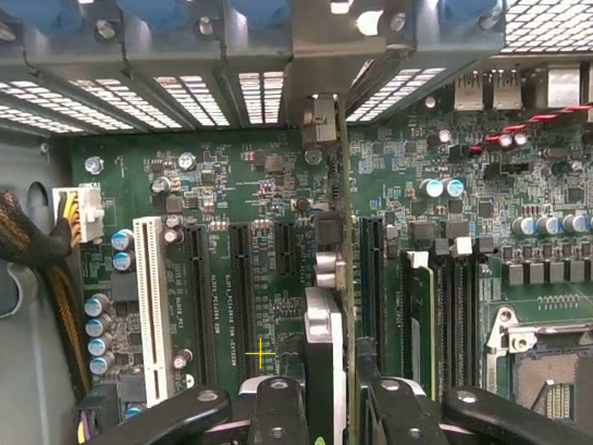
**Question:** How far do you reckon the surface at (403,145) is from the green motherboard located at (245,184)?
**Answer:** About 7.7 cm, straight-line.

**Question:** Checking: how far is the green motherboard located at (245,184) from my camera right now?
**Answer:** Around 20.1 cm.

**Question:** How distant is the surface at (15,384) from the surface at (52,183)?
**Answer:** The distance is about 8.5 cm.

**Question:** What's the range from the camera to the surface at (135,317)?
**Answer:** About 20.2 cm from the camera.

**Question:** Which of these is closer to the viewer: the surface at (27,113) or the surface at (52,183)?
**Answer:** Looks like the surface at (27,113).

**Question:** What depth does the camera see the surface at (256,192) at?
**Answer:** That's 20.1 cm.

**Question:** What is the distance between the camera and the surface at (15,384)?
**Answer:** Close to 15.9 cm.

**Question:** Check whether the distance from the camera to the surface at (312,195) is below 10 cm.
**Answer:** no

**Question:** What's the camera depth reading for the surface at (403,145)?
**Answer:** Depth: 20.4 cm.

